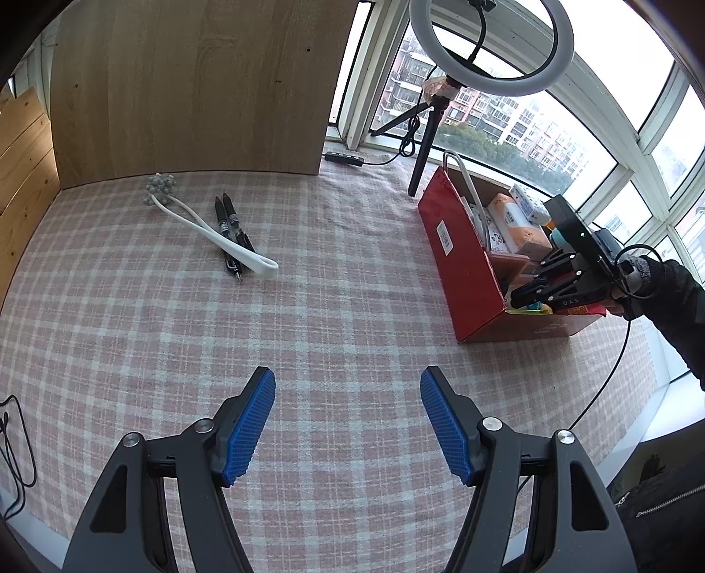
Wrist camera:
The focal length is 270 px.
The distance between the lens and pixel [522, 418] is 279mm.
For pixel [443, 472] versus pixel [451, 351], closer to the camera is pixel [443, 472].
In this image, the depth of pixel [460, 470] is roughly 63mm.
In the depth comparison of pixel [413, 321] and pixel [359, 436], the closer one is pixel [359, 436].
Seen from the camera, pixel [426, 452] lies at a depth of 237mm.
